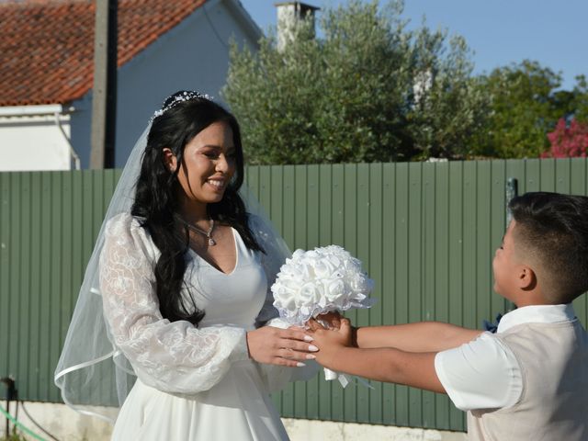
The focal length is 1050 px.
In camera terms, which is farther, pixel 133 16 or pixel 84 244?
pixel 133 16

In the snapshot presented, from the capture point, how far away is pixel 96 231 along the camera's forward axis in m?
8.51

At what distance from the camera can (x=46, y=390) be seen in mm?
8625

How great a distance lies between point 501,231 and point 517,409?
470 cm

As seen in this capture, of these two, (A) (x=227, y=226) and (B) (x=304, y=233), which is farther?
(B) (x=304, y=233)

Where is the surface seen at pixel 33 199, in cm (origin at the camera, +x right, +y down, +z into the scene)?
(-219, -17, 883)

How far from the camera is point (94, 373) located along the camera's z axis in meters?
4.72

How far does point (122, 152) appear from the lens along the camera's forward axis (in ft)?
56.8

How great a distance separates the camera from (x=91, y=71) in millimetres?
16156

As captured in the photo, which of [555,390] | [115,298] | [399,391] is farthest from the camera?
[399,391]

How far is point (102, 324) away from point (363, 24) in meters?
13.6

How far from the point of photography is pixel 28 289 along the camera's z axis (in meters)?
8.77

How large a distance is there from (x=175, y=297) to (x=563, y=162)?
160 inches

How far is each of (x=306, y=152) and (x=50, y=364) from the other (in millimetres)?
8958

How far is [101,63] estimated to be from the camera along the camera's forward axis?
9086 millimetres

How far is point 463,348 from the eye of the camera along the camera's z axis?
2762 mm

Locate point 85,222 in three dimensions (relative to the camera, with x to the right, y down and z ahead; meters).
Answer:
(-1.70, 0.02, 8.59)

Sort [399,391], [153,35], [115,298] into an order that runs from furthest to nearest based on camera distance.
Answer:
[153,35] > [399,391] > [115,298]

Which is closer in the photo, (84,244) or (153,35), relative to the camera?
(84,244)

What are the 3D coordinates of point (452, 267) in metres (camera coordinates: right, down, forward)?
(1.12, 0.34, 7.43)

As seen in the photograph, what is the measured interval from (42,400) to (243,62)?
10433 mm

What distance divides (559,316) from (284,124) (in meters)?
14.5

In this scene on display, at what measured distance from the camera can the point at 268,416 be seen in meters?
3.97
